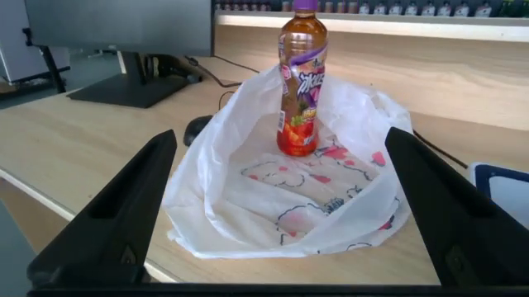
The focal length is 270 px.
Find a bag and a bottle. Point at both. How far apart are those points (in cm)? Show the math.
Bag: at (257, 205), depth ≈ 32.8 cm
Bottle: at (301, 82), depth ≈ 36.1 cm
Gap in the image plane ≈ 16.8 cm
Depth gap = 36.1 - 32.8 = 3.3 cm
Straight-line distance = √(gap in the image plane² + depth gap²) = √(16.8² + 3.3²) = 17.1 cm
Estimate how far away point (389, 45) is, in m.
0.532
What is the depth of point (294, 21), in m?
0.342
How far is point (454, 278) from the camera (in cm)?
8.0
